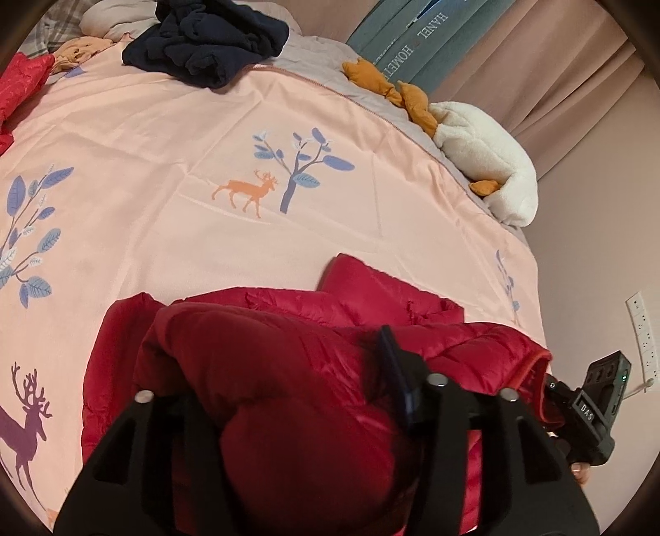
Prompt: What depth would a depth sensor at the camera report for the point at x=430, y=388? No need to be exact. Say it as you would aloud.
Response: eight centimetres

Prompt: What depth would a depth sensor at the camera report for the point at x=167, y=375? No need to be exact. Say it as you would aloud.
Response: nine centimetres

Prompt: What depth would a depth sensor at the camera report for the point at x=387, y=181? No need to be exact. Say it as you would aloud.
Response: forty-four centimetres

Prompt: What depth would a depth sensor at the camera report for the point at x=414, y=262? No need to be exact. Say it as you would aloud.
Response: thirty-six centimetres

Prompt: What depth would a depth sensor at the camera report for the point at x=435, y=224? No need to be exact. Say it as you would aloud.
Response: forty-six centimetres

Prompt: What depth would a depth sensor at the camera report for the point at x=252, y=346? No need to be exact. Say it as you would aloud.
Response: eight centimetres

